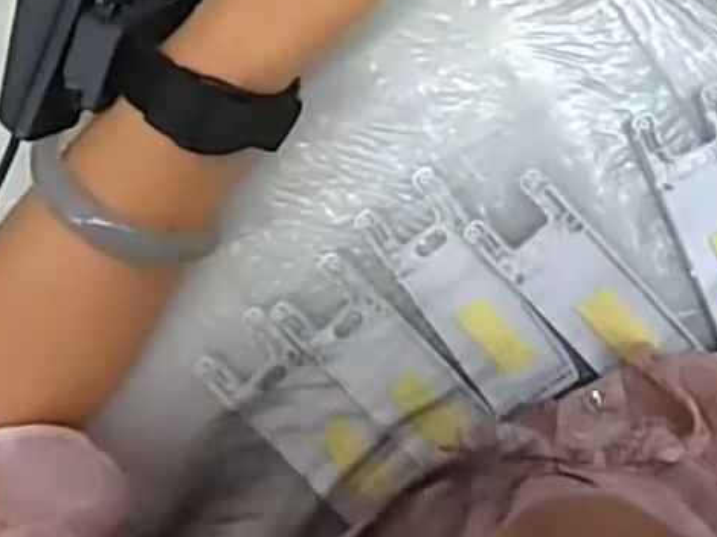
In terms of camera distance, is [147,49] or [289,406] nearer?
[147,49]

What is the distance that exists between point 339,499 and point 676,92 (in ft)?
0.716

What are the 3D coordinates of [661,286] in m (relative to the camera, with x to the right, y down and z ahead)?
(0.123, 0.007, 0.389)

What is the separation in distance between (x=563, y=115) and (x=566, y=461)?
0.138 metres

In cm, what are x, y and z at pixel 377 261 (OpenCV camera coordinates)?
(0.8, -0.3, 40.7)

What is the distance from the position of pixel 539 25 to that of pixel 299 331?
6.33 inches

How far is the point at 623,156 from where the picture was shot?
1.259ft

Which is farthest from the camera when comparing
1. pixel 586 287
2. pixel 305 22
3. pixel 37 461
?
pixel 586 287

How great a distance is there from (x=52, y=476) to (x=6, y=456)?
1.7 centimetres

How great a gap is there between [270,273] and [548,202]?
0.398ft

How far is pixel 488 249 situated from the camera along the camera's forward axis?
0.390 m

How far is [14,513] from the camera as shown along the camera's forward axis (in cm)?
34.2

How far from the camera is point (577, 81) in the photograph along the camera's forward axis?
383mm

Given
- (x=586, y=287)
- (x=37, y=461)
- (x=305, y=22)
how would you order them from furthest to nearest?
(x=586, y=287)
(x=37, y=461)
(x=305, y=22)

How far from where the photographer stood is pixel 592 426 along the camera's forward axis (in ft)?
1.178

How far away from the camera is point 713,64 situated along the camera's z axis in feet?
1.233

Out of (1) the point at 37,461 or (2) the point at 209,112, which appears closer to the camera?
(2) the point at 209,112

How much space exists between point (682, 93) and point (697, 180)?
3.6 cm

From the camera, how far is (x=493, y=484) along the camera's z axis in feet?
1.117

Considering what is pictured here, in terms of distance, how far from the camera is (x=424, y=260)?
1.330 ft

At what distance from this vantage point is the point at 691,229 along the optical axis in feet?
1.269

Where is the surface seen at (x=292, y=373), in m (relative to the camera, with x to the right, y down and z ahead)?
(-0.028, 0.044, 0.418)

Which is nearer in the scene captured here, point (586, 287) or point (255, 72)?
point (255, 72)
